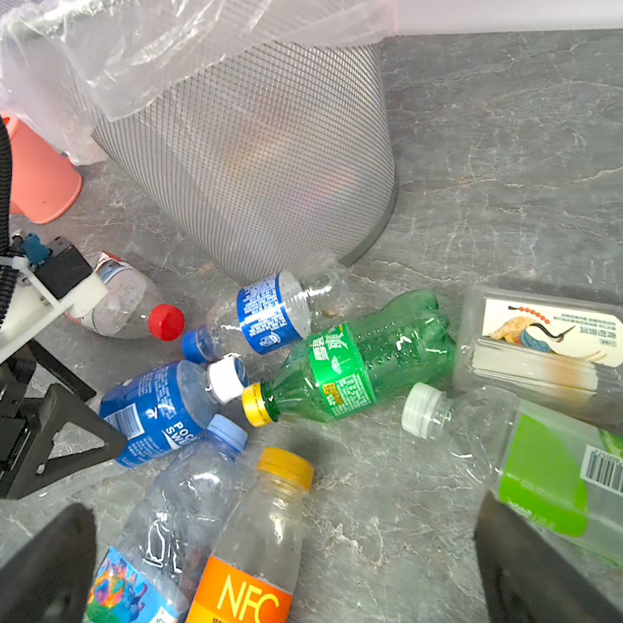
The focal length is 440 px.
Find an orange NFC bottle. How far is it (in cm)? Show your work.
Position in the image: (247, 607)
Edge pixels: (208, 562), (293, 590)
Span in the image = √((293 − 208)² + (590 − 562)²) = 89 px
Physical span ≈ 5.5 cm
Distance from the camera = focal length × physical span / span in the image = 440 × 5.5 / 89 = 27.2 cm
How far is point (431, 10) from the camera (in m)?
0.541
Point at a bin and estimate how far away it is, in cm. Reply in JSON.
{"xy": [247, 168], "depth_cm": 30.4}
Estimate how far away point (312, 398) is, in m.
0.310
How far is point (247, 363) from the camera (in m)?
0.407
